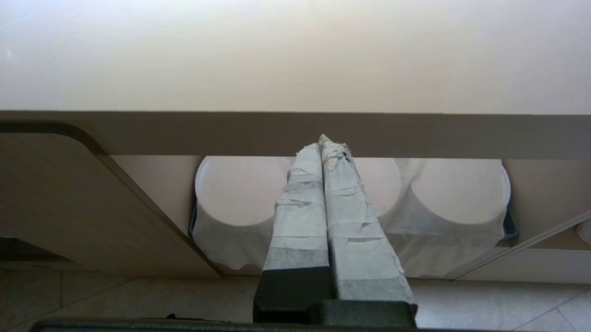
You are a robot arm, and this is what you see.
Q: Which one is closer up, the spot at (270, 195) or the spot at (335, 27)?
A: The spot at (335, 27).
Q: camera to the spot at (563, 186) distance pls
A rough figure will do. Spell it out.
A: Six hundred four millimetres.
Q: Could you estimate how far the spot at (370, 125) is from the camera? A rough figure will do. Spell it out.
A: Three hundred twenty millimetres.
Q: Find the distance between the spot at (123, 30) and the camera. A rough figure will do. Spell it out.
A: Three hundred seventy-six millimetres.
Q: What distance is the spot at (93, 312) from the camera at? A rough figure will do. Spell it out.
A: One thousand twenty millimetres.
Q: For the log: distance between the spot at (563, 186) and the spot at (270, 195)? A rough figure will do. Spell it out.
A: Six hundred thirty-two millimetres.
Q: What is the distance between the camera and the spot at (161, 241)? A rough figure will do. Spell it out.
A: Six hundred ninety-three millimetres.
